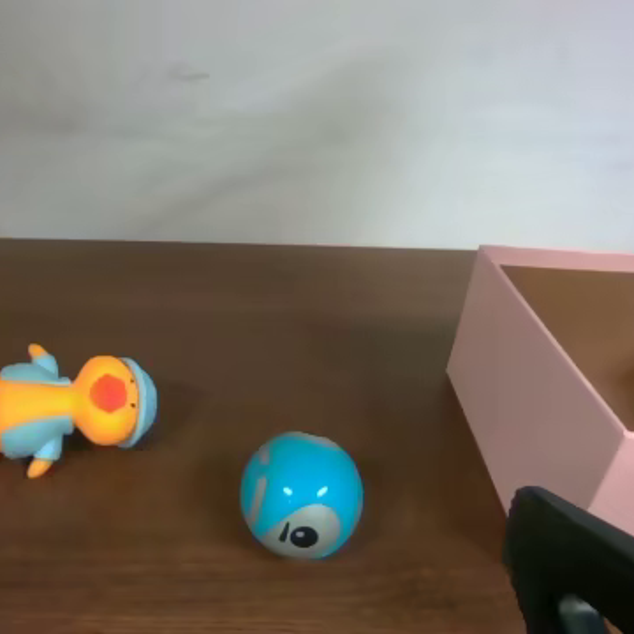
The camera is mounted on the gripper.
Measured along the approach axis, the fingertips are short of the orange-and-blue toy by 0.188 m.
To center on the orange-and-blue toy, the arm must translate left.
